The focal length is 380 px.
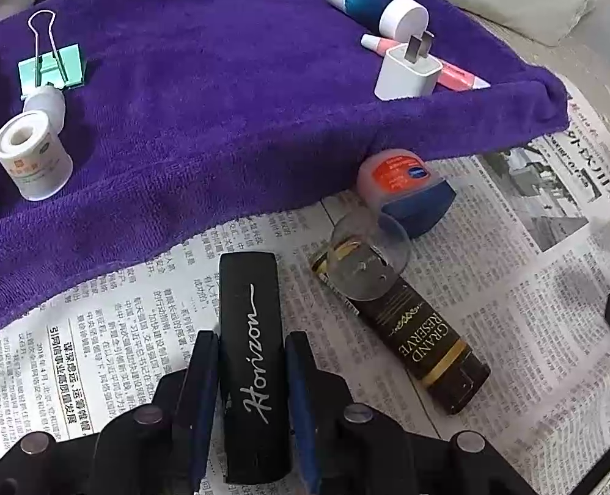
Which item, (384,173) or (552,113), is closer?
(384,173)

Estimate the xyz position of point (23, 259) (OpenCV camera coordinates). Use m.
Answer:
(-0.095, 0.004, 0.102)

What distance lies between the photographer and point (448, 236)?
160mm

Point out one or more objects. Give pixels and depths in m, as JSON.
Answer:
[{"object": "black Horizon case", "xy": [252, 365], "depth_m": 0.110}, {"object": "Grand Reserve bottle", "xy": [415, 341], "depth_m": 0.124}, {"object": "newspaper", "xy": [110, 374], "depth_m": 0.113}, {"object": "blue-and-orange tin", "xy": [404, 190], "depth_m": 0.143}, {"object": "binder clip", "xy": [51, 65], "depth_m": 0.162}, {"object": "purple towel", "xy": [195, 116], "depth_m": 0.169}]

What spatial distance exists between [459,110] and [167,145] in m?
0.136

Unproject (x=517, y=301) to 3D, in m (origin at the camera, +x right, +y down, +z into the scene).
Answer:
(0.096, 0.024, 0.148)

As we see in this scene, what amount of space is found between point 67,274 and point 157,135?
0.258 ft

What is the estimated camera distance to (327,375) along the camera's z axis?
9.7 centimetres

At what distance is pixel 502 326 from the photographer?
141mm

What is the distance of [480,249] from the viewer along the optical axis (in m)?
0.159

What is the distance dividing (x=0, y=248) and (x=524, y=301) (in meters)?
0.208

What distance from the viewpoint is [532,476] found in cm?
10.8

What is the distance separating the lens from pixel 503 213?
0.173m

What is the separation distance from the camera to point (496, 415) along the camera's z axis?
0.121 meters

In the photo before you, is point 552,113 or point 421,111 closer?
point 421,111

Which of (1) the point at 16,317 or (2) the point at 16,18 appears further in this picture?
(2) the point at 16,18

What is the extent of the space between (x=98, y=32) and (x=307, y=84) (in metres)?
0.155

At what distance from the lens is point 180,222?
12.9 cm
